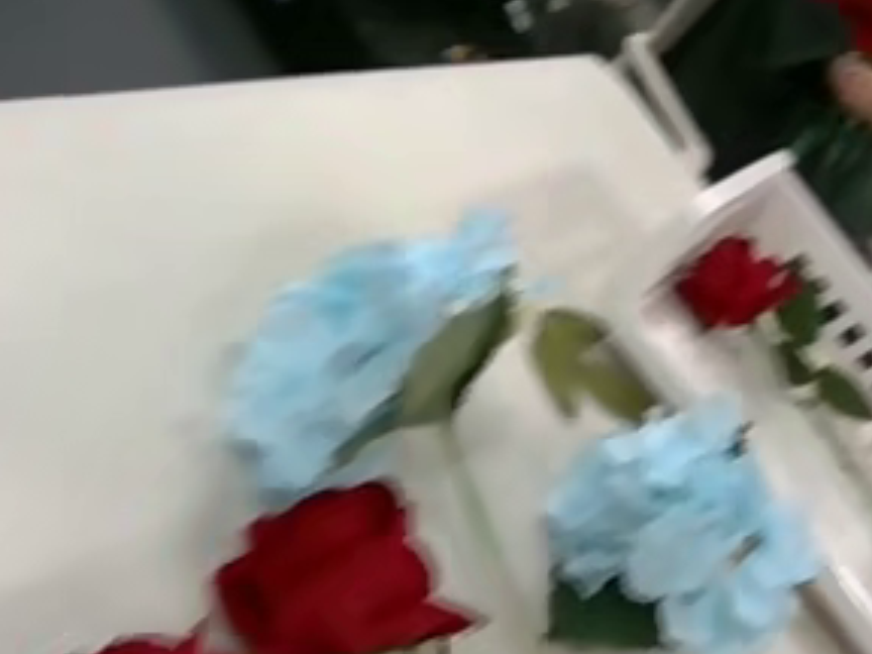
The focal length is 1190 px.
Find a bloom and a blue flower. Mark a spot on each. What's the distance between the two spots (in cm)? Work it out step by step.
Bloom: pixel (331, 573), depth ~ 41.6 cm
Blue flower: pixel (688, 519), depth ~ 57.2 cm
Offset in the image plane ~ 13.8 cm
Depth offset = 57.2 - 41.6 = 15.6 cm
Total distance = sqrt(offset in the image plane**2 + depth offset**2) = sqrt(13.8**2 + 15.6**2) = 20.8 cm
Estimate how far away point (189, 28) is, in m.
2.088
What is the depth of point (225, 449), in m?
0.498
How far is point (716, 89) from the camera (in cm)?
147.3
